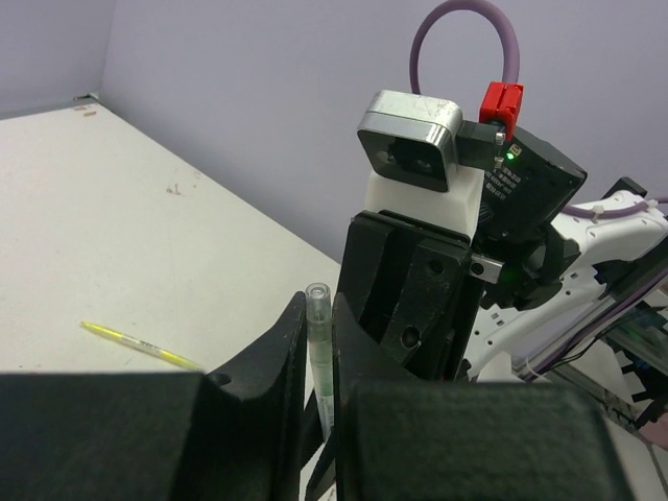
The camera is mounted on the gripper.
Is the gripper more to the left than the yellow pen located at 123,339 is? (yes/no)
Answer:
No
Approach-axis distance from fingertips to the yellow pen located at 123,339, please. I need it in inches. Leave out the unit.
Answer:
6.1
